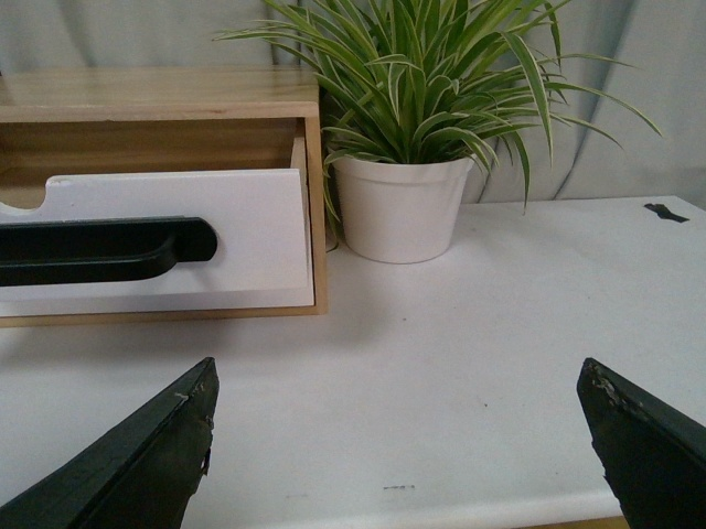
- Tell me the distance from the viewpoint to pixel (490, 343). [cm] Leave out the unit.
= 41.9
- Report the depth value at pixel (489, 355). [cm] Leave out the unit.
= 40.3
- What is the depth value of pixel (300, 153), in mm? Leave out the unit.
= 336
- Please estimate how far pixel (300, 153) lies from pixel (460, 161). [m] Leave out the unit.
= 0.207
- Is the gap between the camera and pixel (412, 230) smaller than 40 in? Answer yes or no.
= yes
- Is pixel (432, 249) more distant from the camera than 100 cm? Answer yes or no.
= no
